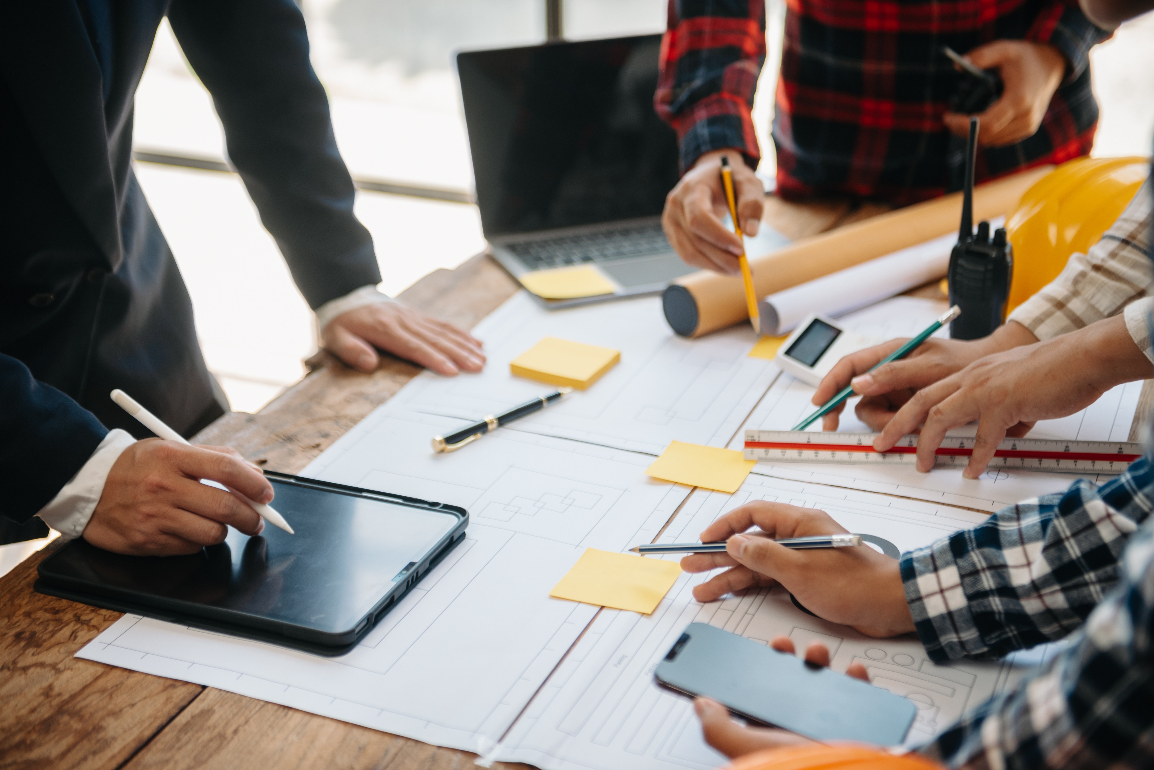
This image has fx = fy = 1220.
Seen from the camera, the tablet @ x=278, y=568 lies at a depth of 74 cm.
The actual distance between the surface at x=183, y=492 and the tablet case @ x=113, y=596 is close to 7 cm.
From the lens, the ruler @ x=946, y=451 is about 84 cm away.
The laptop @ x=572, y=159 lies at roughly 126 cm from the camera.
Measured point to point, the laptop @ x=572, y=159 and the ruler @ x=946, y=451 are 57 cm apart.
In this image, the depth of the tablet case @ x=113, y=596 is roughly 74 cm.
The depth of the surface at x=969, y=407 is 81 cm.
Weighing the surface at x=183, y=492 against the surface at x=6, y=323 for camera distance, the nearer is the surface at x=183, y=492.
